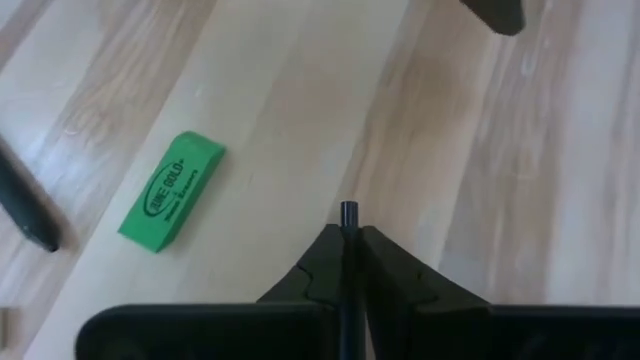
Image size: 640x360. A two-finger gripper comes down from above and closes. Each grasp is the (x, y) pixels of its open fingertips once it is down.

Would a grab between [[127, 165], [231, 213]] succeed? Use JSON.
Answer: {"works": true}

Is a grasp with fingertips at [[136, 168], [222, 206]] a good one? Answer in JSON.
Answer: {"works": true}

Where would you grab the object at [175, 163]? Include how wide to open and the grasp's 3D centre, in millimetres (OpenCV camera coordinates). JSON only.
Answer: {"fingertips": [[135, 170], [219, 211]], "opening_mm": 43, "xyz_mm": [-59, 3, 132]}

